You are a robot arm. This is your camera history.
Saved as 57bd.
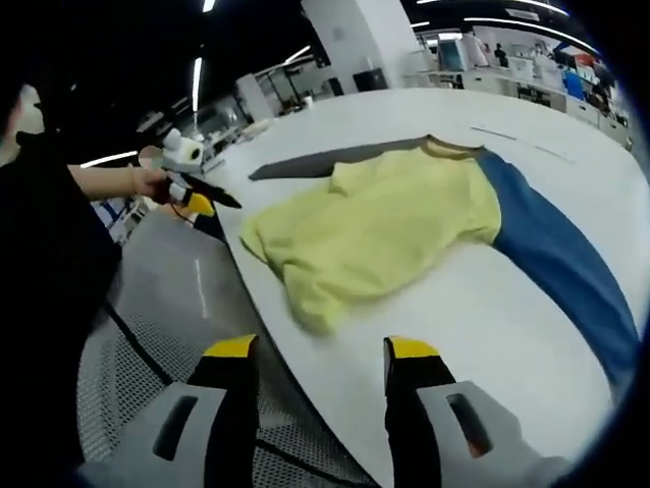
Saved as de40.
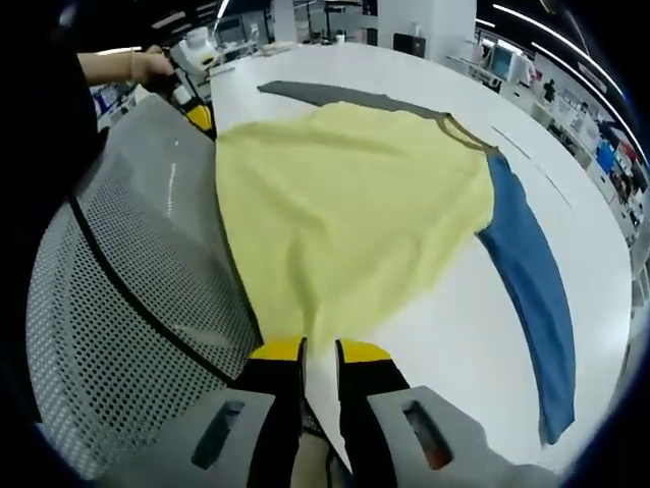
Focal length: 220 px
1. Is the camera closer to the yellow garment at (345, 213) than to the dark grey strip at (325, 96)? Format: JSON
{"estimate": true}
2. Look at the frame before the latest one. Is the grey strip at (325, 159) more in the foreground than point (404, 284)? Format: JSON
{"estimate": false}
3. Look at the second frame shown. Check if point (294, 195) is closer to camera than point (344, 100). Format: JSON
{"estimate": true}
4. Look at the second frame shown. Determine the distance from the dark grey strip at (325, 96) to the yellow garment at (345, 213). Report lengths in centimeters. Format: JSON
{"estimate_cm": 34.0}
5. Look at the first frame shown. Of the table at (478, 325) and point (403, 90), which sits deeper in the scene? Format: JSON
{"estimate": "point (403, 90)"}
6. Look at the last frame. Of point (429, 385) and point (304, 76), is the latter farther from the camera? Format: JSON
{"estimate": true}
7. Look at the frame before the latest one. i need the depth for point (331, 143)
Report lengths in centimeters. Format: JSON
{"estimate_cm": 54.9}
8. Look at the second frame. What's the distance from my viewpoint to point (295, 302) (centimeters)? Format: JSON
{"estimate_cm": 15.9}
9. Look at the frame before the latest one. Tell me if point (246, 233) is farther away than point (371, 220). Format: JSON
{"estimate": true}
